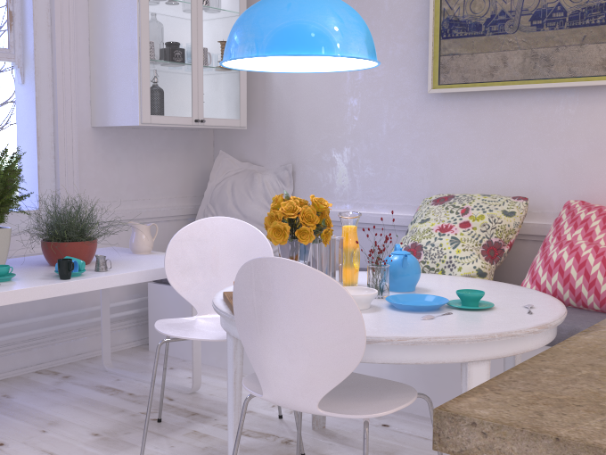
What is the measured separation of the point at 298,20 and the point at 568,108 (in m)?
1.63

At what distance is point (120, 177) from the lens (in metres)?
4.40

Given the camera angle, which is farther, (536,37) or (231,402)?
(536,37)

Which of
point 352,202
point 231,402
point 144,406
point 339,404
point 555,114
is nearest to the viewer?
point 339,404

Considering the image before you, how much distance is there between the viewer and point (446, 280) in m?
2.97

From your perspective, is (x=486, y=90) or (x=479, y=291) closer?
(x=479, y=291)

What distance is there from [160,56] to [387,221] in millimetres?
1460

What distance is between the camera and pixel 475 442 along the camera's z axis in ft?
2.65

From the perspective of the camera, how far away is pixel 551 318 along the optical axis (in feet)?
7.60

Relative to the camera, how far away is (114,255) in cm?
369

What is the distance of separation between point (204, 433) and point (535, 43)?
2.25 metres

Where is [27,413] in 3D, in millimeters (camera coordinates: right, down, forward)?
(-1171, 789, 3316)

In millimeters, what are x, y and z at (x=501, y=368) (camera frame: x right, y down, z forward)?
(775, 553, 3106)

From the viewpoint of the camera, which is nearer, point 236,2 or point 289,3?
point 289,3

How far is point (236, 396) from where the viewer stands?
7.93 feet

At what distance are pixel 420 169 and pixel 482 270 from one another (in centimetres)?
84

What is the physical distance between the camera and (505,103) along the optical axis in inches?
149

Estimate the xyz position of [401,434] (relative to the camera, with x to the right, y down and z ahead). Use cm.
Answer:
(39, 82, 312)

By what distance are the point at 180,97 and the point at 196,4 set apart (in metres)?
0.52

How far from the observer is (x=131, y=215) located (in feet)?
14.6

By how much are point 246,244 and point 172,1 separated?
1592 mm

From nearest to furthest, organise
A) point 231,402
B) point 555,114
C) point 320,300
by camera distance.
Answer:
point 320,300 < point 231,402 < point 555,114

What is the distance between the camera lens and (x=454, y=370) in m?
3.23
